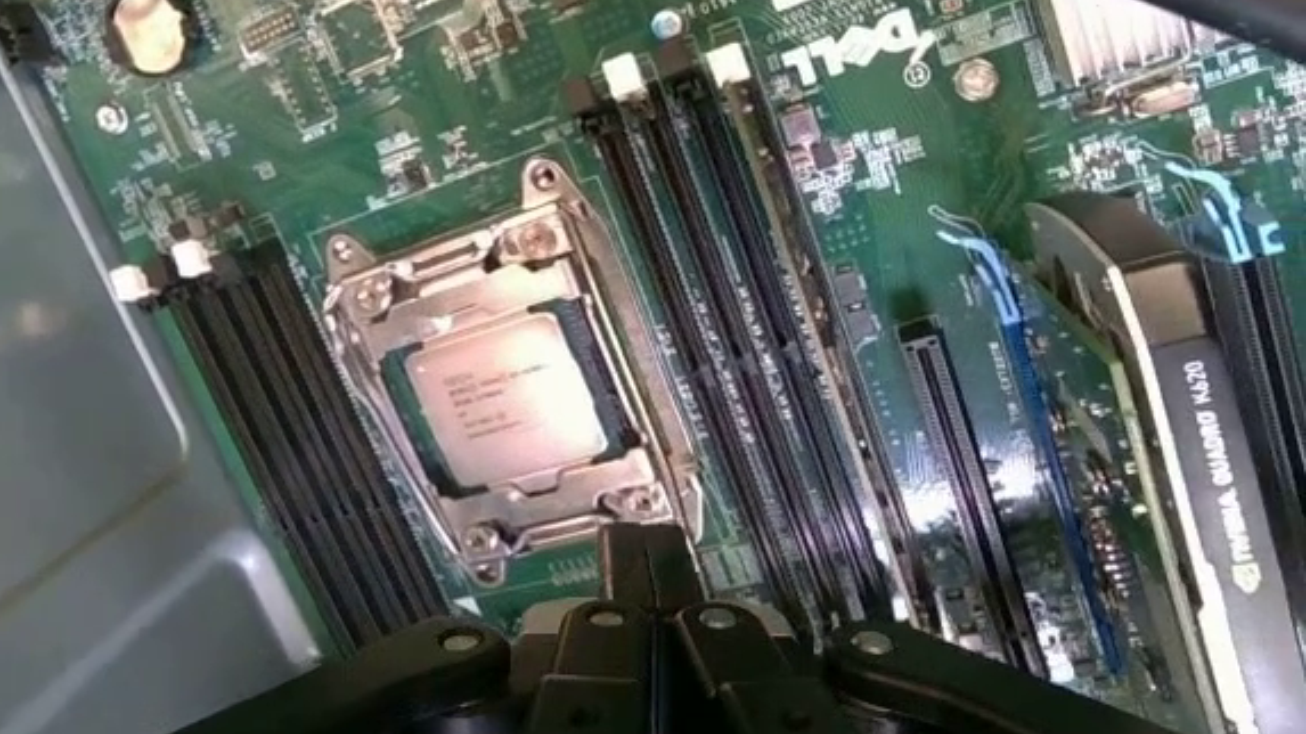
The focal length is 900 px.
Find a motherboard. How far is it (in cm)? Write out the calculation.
Pixel: (568, 172)
Endpoints: (82, 172), (1290, 318)
Size in the image = sqrt((1290 - 82)^2 + (318 - 172)^2) = 1217 px
Physical size: about 27.8 cm
Depth = focal length * physical size / size in the image = 900 * 27.8 / 1217 = 20.6 cm
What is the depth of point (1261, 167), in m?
0.173
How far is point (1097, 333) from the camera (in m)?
0.137
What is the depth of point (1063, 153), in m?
0.181
